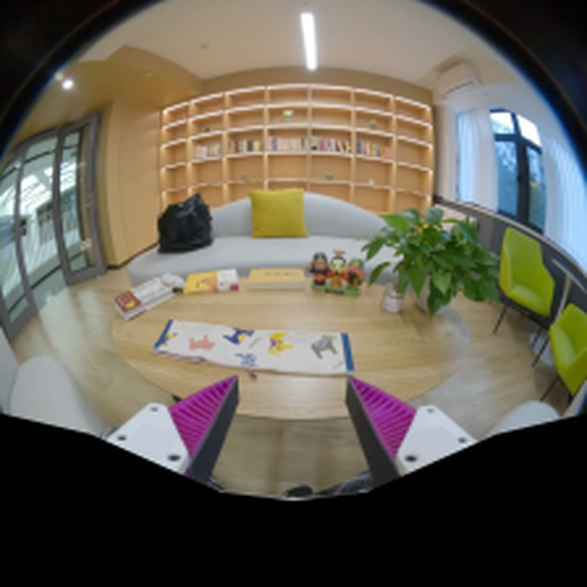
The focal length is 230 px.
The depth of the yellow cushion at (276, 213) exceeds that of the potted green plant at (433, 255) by 1.08 m.
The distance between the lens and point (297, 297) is 0.76 m.
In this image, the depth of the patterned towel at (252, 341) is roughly 0.55 m.
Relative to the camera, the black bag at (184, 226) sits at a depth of 1.24 m.
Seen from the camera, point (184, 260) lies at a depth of 1.19 m.
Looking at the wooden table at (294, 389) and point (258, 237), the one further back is point (258, 237).
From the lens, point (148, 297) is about 0.67 m away.
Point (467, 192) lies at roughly 2.15 m from the camera.
